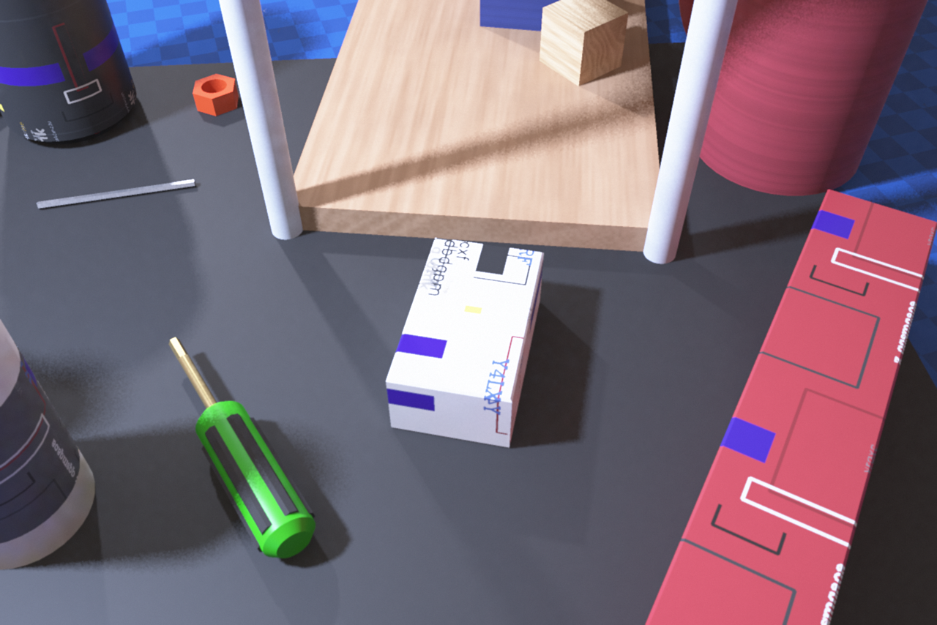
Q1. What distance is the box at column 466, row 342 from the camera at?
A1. 0.288 metres.

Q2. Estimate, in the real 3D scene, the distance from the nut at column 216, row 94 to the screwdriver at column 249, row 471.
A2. 0.225 metres.

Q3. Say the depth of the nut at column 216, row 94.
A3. 0.418 metres.

